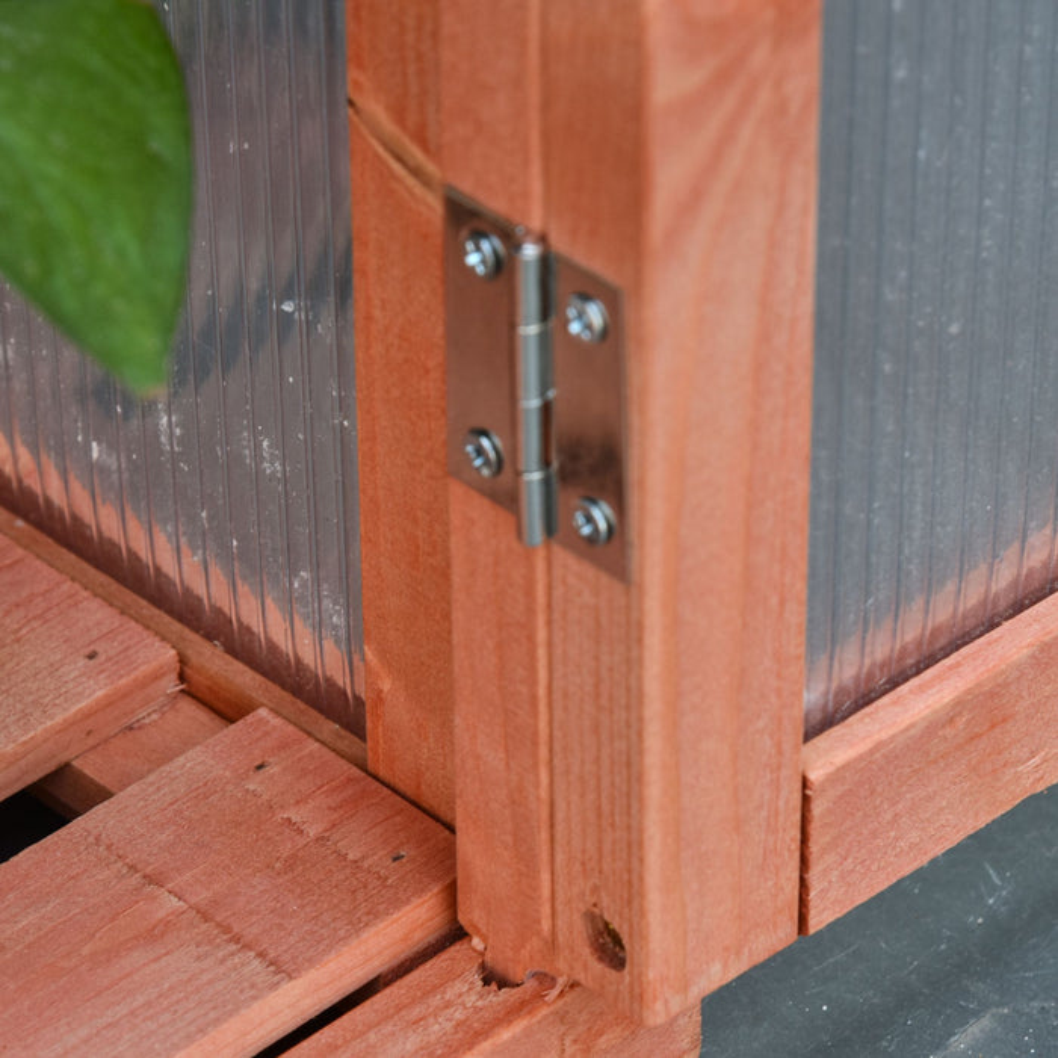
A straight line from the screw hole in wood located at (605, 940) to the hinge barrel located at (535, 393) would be 8.1 cm long.
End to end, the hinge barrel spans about 3.6 cm.
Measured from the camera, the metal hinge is 36.6 cm away.
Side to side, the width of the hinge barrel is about 0.4 cm.
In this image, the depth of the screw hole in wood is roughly 40.6 cm.
